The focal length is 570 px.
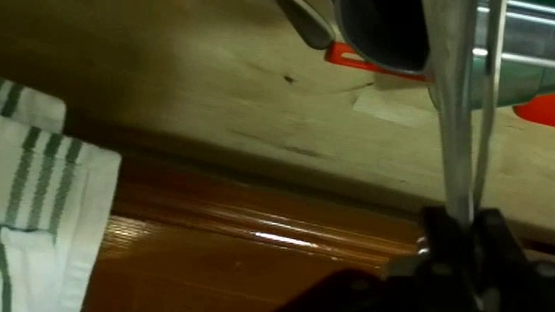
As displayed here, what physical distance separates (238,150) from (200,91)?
0.259ft

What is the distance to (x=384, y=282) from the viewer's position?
0.386 feet

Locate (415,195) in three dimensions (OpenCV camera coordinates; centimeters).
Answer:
(14.5, 4.1, 58.9)

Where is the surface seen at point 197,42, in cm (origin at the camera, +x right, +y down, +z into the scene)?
(-6.2, -8.9, 47.2)

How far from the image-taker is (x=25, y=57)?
0.49 m

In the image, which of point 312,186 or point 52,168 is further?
point 312,186

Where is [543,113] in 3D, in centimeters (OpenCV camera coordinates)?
(23.5, -3.8, 48.6)

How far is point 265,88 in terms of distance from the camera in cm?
50.2

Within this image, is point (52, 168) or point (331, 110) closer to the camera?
point (52, 168)

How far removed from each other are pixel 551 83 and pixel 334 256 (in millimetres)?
192

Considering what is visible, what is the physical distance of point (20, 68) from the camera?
50.0 centimetres

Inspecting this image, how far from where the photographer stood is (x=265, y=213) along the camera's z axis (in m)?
0.40

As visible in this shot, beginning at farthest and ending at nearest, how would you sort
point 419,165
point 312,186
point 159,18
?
1. point 312,186
2. point 419,165
3. point 159,18

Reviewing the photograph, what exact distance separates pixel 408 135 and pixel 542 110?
0.396ft

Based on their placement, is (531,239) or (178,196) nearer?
(178,196)

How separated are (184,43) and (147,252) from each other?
6.63 inches

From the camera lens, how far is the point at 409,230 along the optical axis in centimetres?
42.6

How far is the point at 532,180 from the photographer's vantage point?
1.854 ft

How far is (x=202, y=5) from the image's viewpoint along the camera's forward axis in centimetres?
44.6

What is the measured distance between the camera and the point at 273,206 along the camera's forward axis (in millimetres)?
399

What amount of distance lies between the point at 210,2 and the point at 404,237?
0.746 ft

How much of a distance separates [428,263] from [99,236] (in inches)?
11.84

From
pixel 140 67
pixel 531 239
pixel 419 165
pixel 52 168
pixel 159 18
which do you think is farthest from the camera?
pixel 531 239
